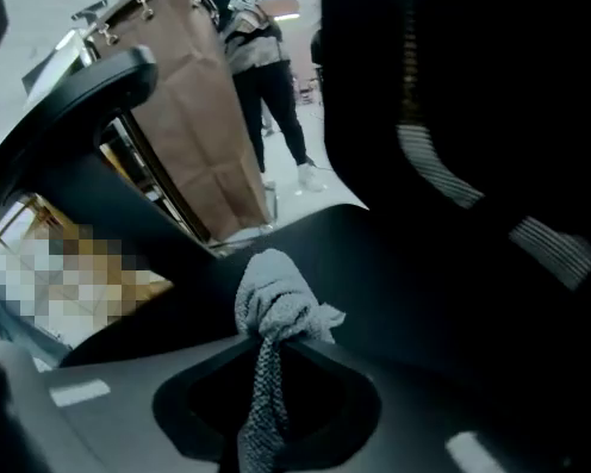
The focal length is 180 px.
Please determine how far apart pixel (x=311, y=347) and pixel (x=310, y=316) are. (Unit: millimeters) approx. 23 millimeters
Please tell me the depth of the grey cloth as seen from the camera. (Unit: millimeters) approx. 107 millimeters
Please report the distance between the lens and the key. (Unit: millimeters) not in the image
